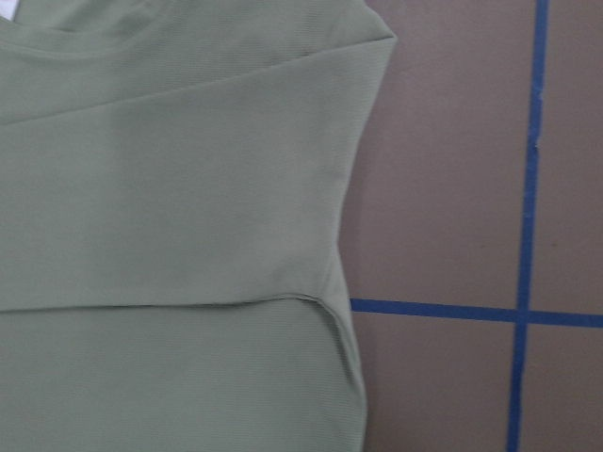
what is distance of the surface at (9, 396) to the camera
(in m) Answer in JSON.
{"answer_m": 0.334}
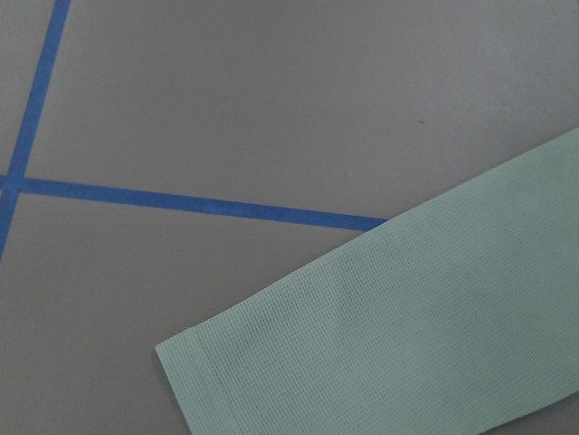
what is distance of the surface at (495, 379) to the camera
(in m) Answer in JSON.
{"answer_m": 0.255}
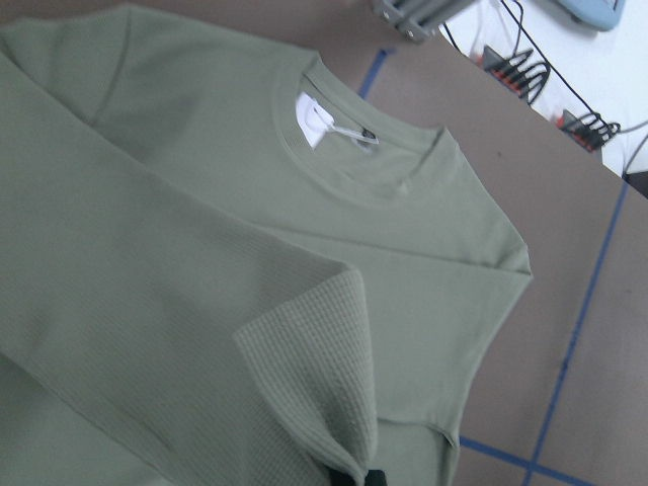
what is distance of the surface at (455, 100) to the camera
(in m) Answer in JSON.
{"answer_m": 0.517}
